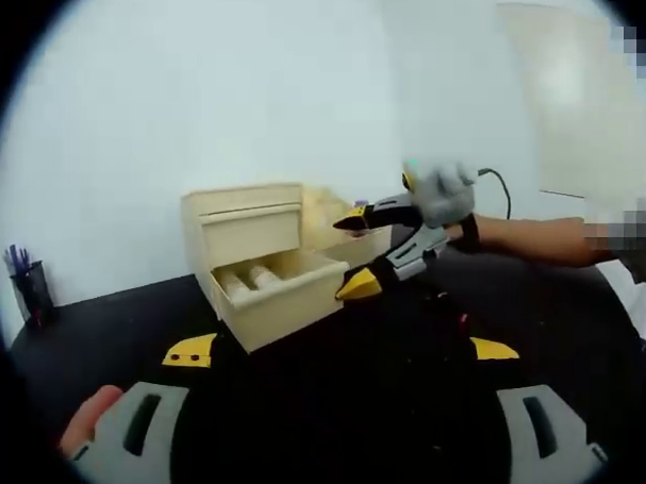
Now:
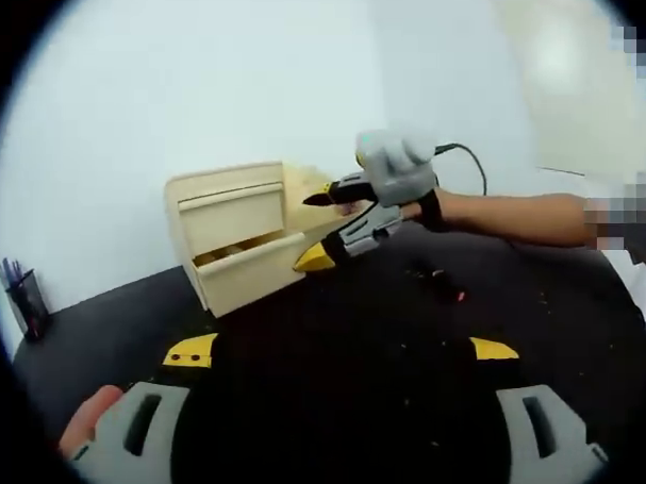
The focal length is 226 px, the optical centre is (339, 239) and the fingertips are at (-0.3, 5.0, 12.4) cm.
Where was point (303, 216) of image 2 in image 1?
[318, 236]
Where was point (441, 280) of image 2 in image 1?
[447, 301]
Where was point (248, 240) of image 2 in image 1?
[267, 257]
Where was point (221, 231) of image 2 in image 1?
[241, 246]
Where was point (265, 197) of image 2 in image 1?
[284, 216]
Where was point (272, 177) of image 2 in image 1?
[292, 197]
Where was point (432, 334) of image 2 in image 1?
[436, 349]
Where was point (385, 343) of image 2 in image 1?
[393, 355]
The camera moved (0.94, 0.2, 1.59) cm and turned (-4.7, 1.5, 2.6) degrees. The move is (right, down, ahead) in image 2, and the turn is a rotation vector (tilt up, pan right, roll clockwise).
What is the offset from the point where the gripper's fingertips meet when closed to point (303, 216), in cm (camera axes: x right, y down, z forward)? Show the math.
In image 1: (318, 236)
Lens distortion: small
Corrected for the turn = (318, 236) rotated by (4.7, -1.5, -2.6) degrees = (311, 218)
Disparity in x = 311 - 303 = 8 px, too small to triangulate
Depth ~ 37.3 cm
Right of the camera = (x - centre x) * depth / focal length = (303 - 339) * 37.3 / 226 = -5.9 cm
Down from the camera = (y - centre y) * depth / focal length = (216 - 239) * 37.3 / 226 = -3.8 cm
From the fingertips = (right, down, depth) - fingertips = (-5.9, -3.8, 37.3) - (-0.3, 5.0, 12.4) = (-5.6, -8.8, 24.9) cm
Between the fingers? no
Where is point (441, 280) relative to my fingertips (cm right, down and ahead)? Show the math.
In image 1: (447, 301)
Lens distortion: too large to triangulate
Depth ~ 23.2 cm
Right of the camera ~ 11.5 cm
Down from the camera ~ 4.7 cm
From the fingertips = (right, down, depth) - fingertips = (11.5, 4.7, 23.2) - (-0.3, 5.0, 12.4) = (11.8, -0.3, 10.8) cm
Between the fingers? no
